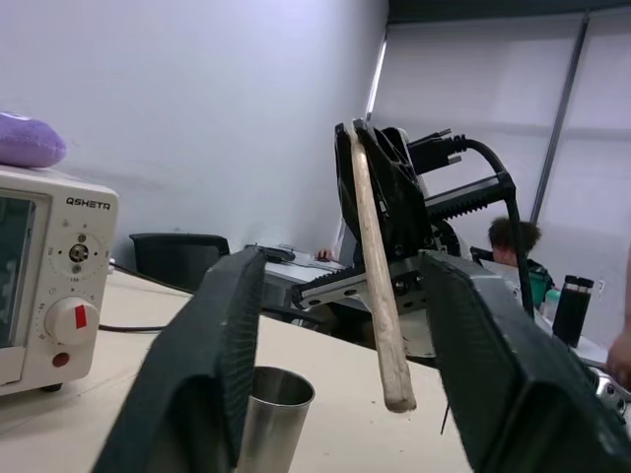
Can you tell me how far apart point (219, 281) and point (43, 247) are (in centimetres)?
29.6

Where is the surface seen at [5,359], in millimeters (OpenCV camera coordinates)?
(-234, 92, 289)

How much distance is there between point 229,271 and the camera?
0.08 m

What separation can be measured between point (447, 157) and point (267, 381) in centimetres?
21.2

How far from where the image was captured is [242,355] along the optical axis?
73mm

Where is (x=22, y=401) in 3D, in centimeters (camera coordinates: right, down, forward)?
(-24.8, 13.8, 32.3)

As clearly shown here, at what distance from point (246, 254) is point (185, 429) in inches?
1.54

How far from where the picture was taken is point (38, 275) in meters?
0.30

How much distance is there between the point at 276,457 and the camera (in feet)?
0.91

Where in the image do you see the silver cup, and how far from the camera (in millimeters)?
(273, 414), 273 millimeters

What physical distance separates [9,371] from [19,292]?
0.06 metres

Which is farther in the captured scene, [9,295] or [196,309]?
[9,295]

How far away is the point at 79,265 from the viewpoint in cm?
32.2

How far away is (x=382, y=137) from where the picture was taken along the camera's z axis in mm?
203

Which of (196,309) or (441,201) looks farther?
(441,201)

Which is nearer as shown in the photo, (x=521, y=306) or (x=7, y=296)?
(x=521, y=306)

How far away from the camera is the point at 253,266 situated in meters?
0.09

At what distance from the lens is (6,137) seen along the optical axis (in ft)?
1.08

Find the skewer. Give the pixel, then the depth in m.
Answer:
[375, 256], 0.133 m
